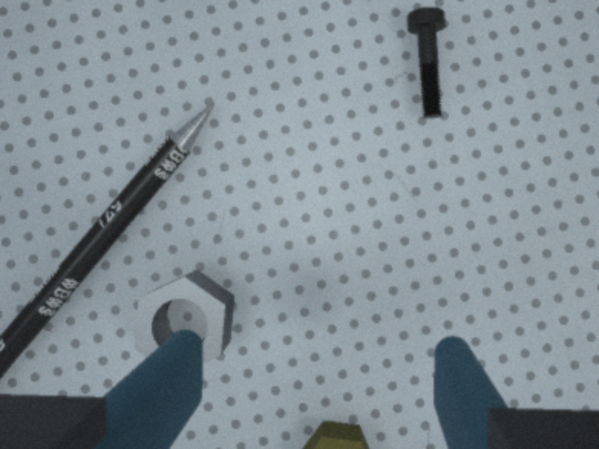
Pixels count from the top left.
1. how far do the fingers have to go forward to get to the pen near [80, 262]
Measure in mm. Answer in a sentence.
The approach depth from the fingertips to the pen near [80, 262] is about 47 mm.
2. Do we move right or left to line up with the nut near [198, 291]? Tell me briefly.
The nut near [198, 291] is positioned to the gripper's left.
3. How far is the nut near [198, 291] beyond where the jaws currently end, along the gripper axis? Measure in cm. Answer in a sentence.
Measured along the approach axis, the fingertips are short of the nut near [198, 291] by 4.2 cm.
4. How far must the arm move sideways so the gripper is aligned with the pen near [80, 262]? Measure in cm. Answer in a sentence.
Taken left-right from the claw, the pen near [80, 262] is located 9.5 cm left.
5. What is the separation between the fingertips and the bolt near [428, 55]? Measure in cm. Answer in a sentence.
From the end effector fingertips to the bolt near [428, 55] it is 12.1 cm.
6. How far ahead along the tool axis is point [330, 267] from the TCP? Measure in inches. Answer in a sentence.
Point [330, 267] lies ahead of the gripper tips, along the gripper axis, by 2.4 in.
